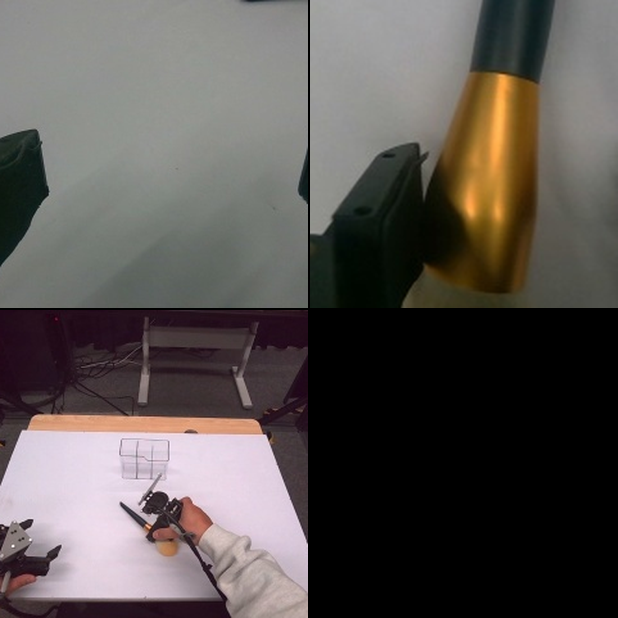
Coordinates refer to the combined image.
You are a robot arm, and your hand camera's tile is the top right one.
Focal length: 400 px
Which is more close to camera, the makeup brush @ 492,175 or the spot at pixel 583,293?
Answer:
The makeup brush @ 492,175.
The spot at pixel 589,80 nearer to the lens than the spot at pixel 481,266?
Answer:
Nope.
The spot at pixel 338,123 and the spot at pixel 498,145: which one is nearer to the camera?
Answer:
The spot at pixel 498,145.
